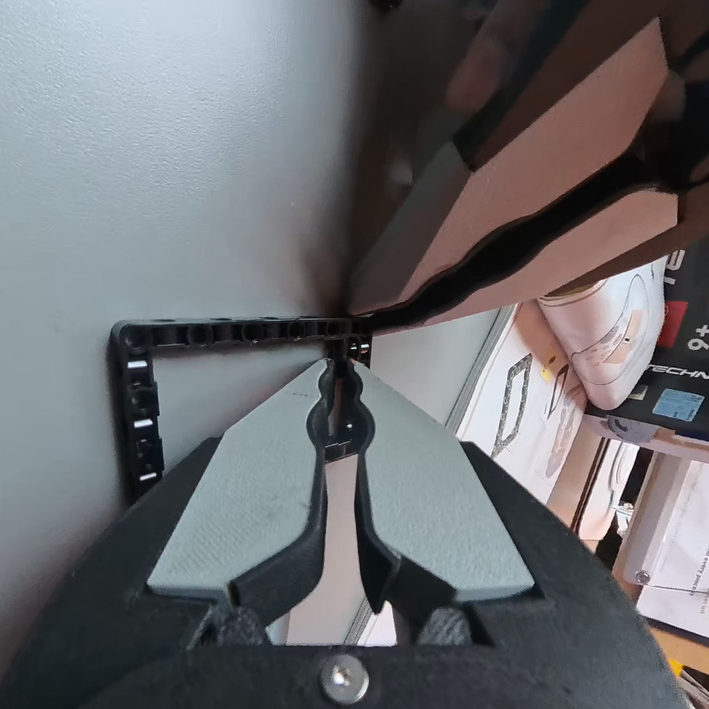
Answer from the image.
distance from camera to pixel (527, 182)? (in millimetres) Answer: 112 millimetres
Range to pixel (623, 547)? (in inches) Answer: 15.8 inches
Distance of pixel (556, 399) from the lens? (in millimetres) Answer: 309 millimetres
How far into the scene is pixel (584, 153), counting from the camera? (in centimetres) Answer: 10.9 centimetres
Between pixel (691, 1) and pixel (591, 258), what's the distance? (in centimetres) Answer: 6.1 centimetres
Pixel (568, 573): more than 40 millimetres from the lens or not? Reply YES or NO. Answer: YES
